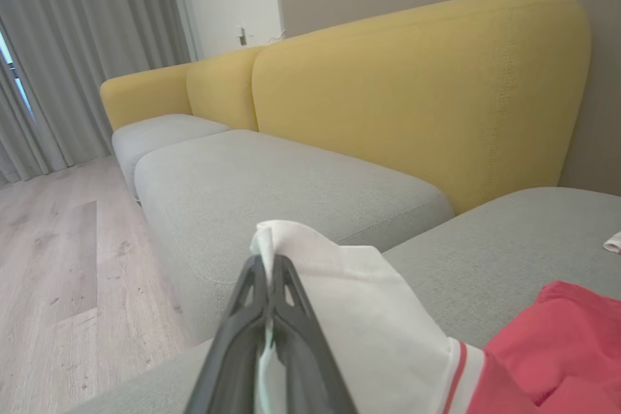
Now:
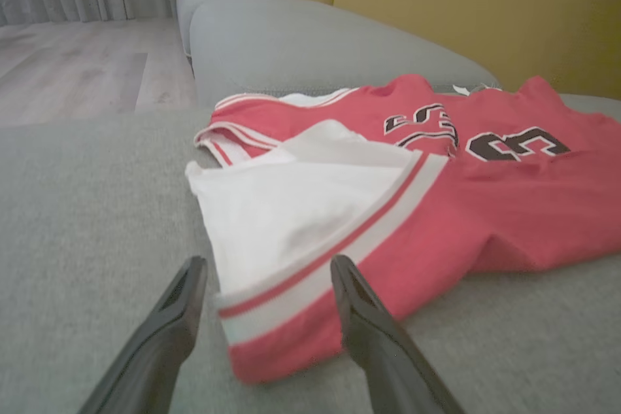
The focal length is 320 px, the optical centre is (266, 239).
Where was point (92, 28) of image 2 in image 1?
[35, 186]
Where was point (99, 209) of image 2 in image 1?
out of view
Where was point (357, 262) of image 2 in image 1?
out of view
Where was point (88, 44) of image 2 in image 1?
[34, 205]
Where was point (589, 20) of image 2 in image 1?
[499, 127]
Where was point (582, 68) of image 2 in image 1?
[506, 163]
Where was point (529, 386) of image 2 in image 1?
out of view
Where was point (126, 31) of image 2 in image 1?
[69, 180]
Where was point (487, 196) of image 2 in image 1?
out of view
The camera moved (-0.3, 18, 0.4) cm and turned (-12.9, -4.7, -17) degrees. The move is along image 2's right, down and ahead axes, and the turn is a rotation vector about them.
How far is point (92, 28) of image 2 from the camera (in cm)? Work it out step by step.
Same point in image 1: (35, 186)
Lens distortion: too large to triangulate
Depth: about 248.9 cm
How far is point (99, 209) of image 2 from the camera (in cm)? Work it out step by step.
Same point in image 1: out of view, so can't triangulate
Depth: about 18.1 cm
